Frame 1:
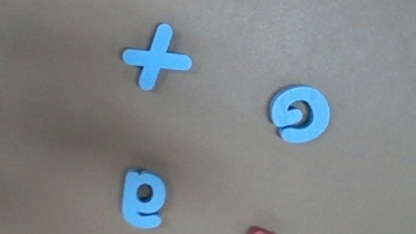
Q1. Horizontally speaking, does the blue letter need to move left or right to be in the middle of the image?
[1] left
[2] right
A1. [2]

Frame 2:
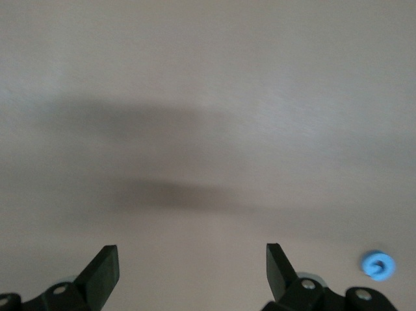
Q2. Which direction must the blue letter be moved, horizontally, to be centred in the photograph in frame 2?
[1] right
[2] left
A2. [2]

